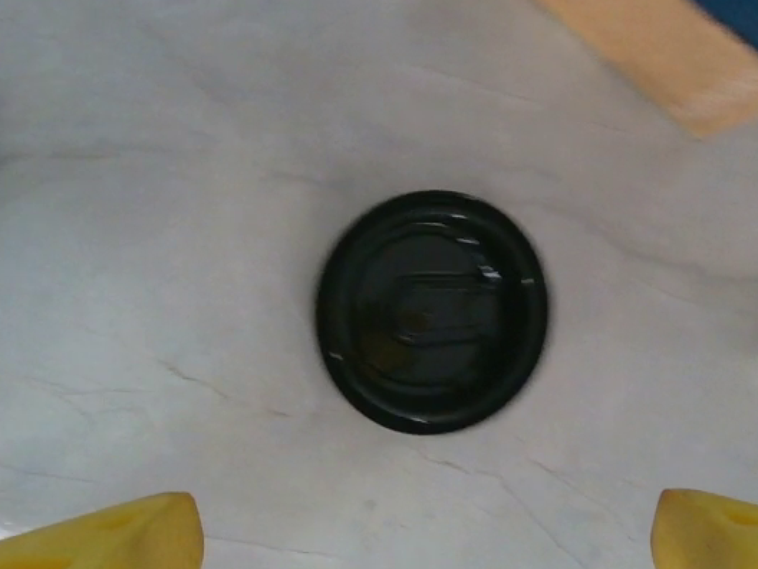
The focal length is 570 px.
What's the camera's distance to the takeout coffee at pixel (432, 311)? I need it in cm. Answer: 22.6 cm
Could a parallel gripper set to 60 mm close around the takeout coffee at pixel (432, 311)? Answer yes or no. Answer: no
